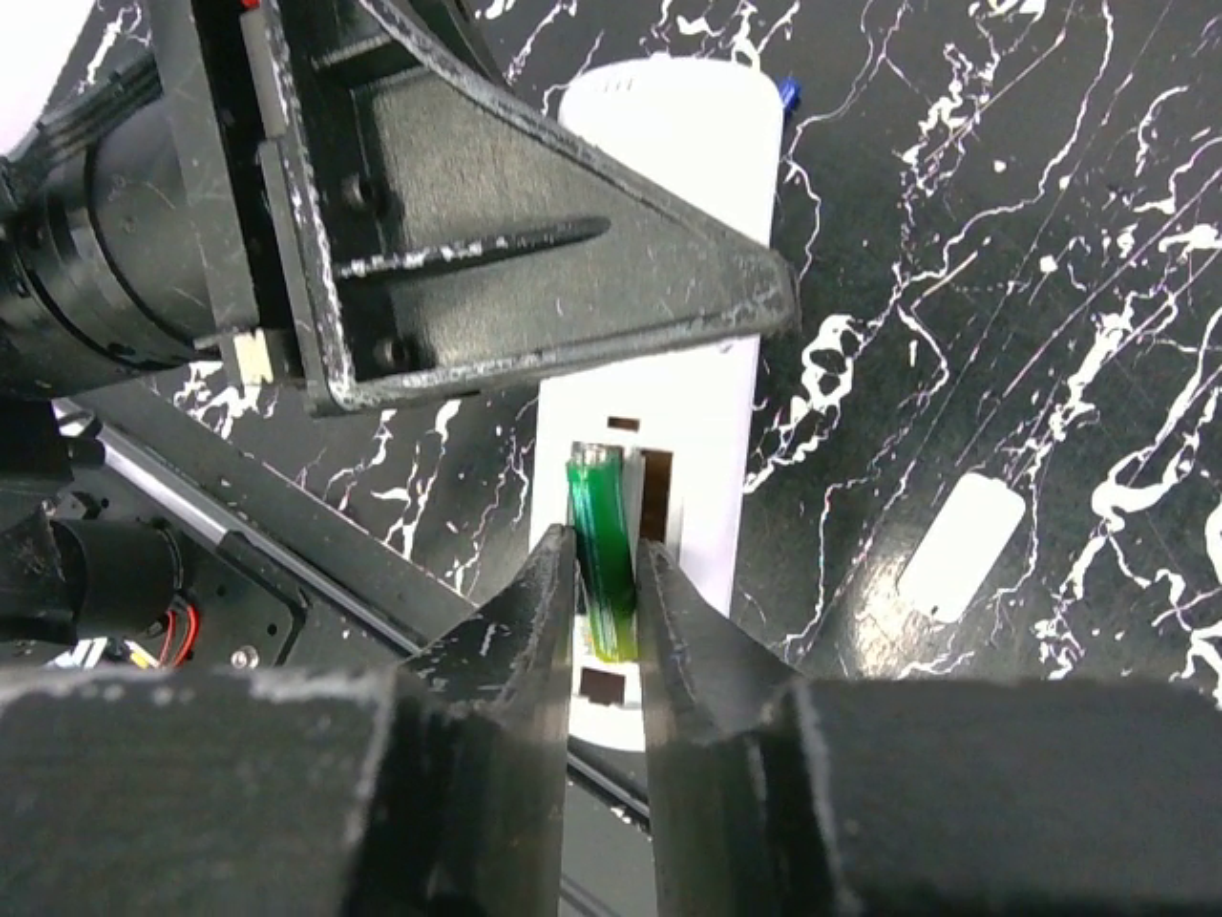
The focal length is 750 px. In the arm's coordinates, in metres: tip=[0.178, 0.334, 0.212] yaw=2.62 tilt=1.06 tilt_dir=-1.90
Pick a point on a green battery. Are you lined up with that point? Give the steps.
Green battery: at (596, 467)
Where the gripper would land if lowered straight down: (610, 564)
Offset right in the picture ≈ 0.000 m
Offset up in the picture ≈ 0.018 m
Picture right, in the arm's axes = (cos(yaw), sin(yaw)) = (cos(2.62), sin(2.62)) = (-0.867, 0.498)
Picture up, in the arm's axes = (-sin(yaw), cos(yaw)) = (-0.498, -0.867)
Move = offset right · picture right + offset up · picture up = 0.000 · (-0.867, 0.498) + 0.018 · (-0.498, -0.867) = (-0.009, -0.016) m
Target = tip + move = (0.178, 0.334) + (-0.009, -0.016) = (0.169, 0.318) m
Distance to move = √((-0.009)² + (-0.016)²) = 0.018 m
Lined up (within 0.02 m)? 0.018 < 0.02, so yes
